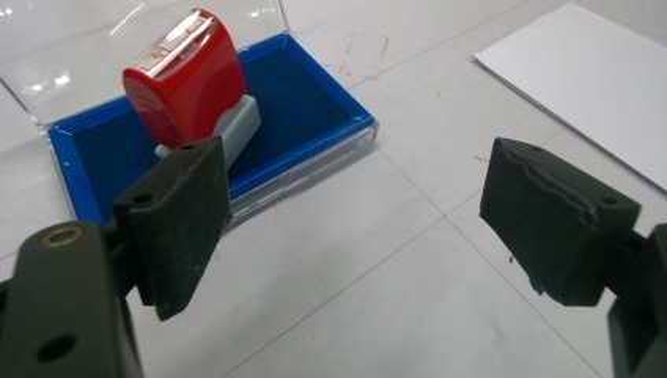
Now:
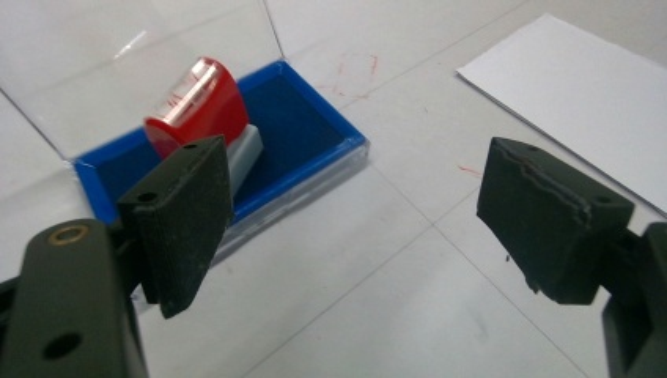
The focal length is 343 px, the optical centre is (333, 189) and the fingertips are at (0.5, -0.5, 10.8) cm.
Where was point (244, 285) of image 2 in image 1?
[232, 274]
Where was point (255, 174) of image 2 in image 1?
[251, 150]
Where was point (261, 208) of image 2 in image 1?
[255, 189]
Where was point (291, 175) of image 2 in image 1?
[290, 155]
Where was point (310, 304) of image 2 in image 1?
[305, 298]
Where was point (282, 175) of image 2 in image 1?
[280, 154]
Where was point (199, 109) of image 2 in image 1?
[189, 64]
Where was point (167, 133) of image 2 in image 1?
[150, 89]
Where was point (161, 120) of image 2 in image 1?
[143, 73]
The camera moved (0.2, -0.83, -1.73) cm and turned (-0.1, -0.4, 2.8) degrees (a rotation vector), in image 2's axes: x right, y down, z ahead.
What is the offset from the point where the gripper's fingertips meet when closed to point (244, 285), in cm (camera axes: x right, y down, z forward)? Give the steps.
In image 1: (232, 274)
Lens distortion: small
Without the rotation = (232, 274) rotated by (0.1, 0.4, -2.8) degrees = (239, 278)
Shift in y = 278 - 285 = -7 px, too small to triangulate
Depth ≈ 15.9 cm
Right of the camera = (x - centre x) * depth / focal length = (244 - 333) * 15.9 / 343 = -4.1 cm
Down from the camera = (y - centre y) * depth / focal length = (285 - 189) * 15.9 / 343 = 4.5 cm
From the fingertips = (right, down, depth) - fingertips = (-4.1, 4.5, 15.9) - (0.5, -0.5, 10.8) = (-4.6, 5.0, 5.1) cm
Between the fingers? no
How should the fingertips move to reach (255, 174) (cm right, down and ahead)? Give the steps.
In image 1: (251, 150)
Lens distortion: small
Without the rotation = (251, 150) rotated by (0.1, 0.4, -2.8) degrees = (252, 153)
Shift in y = 153 - 174 = -21 px
Pixels from centre = 153 - 189 = -36 px
Depth = (focal length * move down - pixels from centre * move ahead) / shift = (343 * (-0.83) - (-36) * (-1.73)) / (-21) = (-284.69 - 62.28) / (-21) = -346.97 / (-21) = 16.5 cm
Right of the camera = (x - centre x) * depth / focal length = (255 - 333) * 16.5 / 343 = -3.8 cm
Down from the camera = (y - centre y) * depth / focal length = (174 - 189) * 16.5 / 343 = -0.7 cm
From the fingertips = (right, down, depth) - fingertips = (-3.8, -0.7, 16.5) - (0.5, -0.5, 10.8) = (-4.3, -0.2, 5.7) cm
Between the fingers? no
